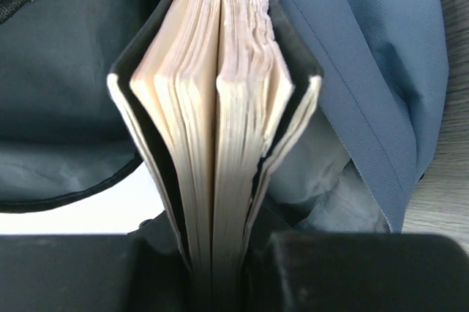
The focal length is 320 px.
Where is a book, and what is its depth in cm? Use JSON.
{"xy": [214, 78], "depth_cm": 6.5}
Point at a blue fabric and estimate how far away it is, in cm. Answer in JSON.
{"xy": [361, 5], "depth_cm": 15.3}
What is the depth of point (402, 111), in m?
0.16
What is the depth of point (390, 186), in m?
0.15
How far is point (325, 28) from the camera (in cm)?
12.7
